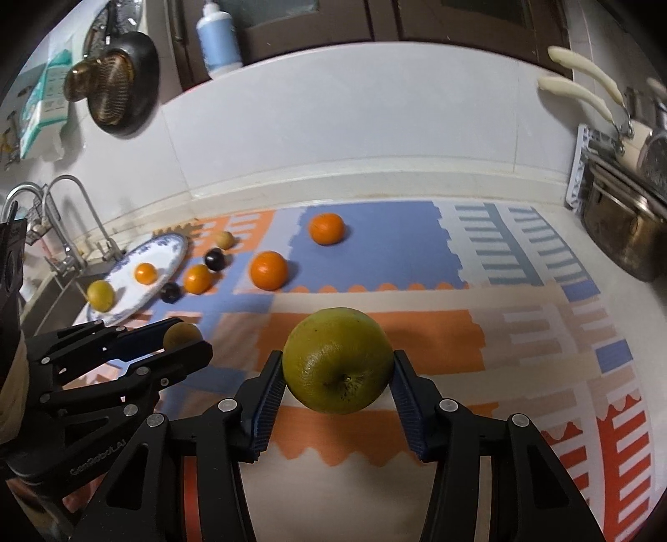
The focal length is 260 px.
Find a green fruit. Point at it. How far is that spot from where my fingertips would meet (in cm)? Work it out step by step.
Where the fingertips would meet: pixel (339, 357), depth ≈ 12.9 cm
Green fruit: pixel (337, 356), depth ≈ 9.1 cm
Forward = object depth − fingertip depth = 9.1 − 12.9 = -3.8 cm
Right of the fingertips ≈ -0.1 cm
Down from the fingertips ≈ -1.1 cm
Total distance = √(forward² + right² + down²) = √((-3.8)² + (-0.1)² + (-1.1)²) = 4.0 cm
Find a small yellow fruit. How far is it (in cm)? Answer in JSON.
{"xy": [181, 334], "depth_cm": 13.7}
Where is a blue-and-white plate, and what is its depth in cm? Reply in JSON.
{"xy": [165, 251], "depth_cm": 36.0}
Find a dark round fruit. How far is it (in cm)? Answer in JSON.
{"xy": [214, 258], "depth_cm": 28.5}
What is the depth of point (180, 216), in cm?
43.9
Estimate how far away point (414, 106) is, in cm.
28.9
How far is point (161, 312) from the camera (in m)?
0.256
